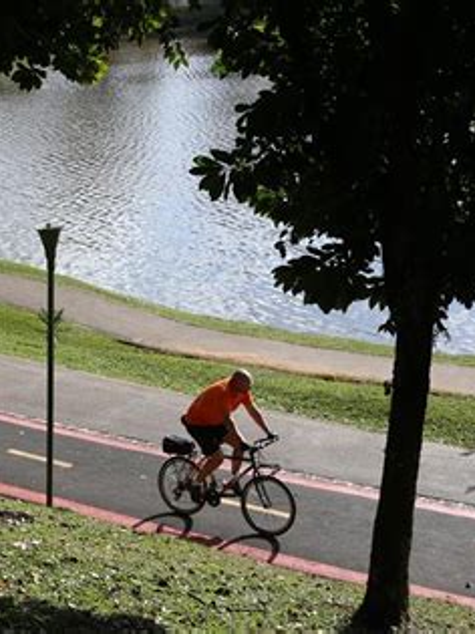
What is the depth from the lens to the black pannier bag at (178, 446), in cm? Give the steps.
Edge pixels: (161, 445), (195, 445)
Real span across the view ≈ 37.4 cm
Apparent span = 195 − 161 = 34 px
Focal length ≈ 1150 px
Distance = focal length × real span ÷ apparent span = 1150 × 37.4 ÷ 34 = 1265.0 cm
